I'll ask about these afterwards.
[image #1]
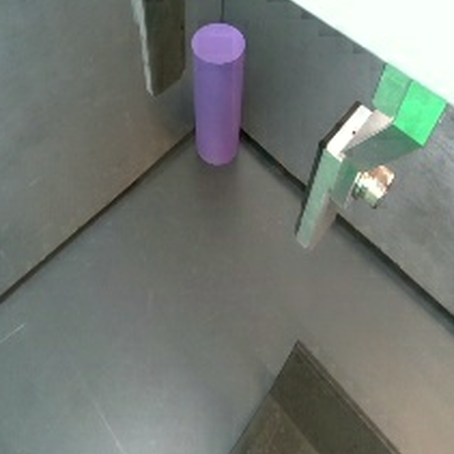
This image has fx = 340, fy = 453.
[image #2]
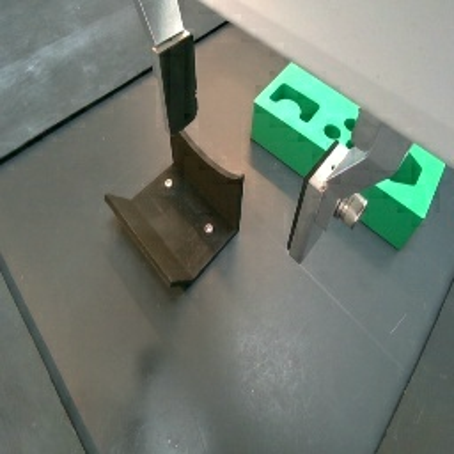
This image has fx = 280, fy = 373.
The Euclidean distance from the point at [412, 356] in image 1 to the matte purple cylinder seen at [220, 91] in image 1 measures 24 centimeters.
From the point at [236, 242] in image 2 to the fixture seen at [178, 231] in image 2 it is 7 centimeters.
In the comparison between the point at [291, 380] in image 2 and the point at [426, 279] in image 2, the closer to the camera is the point at [291, 380] in image 2.
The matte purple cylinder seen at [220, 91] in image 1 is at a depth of 32 centimeters.
